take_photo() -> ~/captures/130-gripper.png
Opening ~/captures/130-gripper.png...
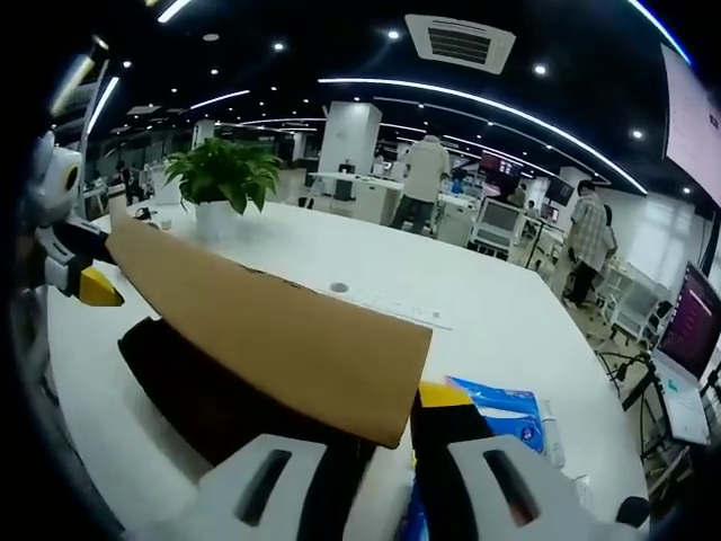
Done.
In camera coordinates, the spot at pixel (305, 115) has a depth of 17 feet.
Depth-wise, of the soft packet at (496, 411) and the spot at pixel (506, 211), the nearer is the soft packet at (496, 411).
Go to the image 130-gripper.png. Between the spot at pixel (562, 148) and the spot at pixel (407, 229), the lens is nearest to the spot at pixel (407, 229).
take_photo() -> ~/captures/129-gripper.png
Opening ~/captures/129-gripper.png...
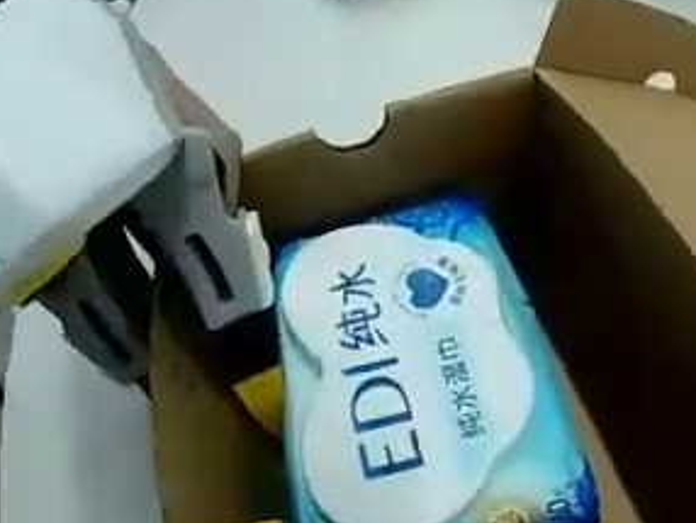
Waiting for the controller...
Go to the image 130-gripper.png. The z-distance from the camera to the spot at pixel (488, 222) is 8 feet.
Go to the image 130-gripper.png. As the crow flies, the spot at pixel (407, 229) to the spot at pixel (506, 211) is 4 feet.
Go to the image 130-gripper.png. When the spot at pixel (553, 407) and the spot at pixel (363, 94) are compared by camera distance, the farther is the spot at pixel (363, 94).
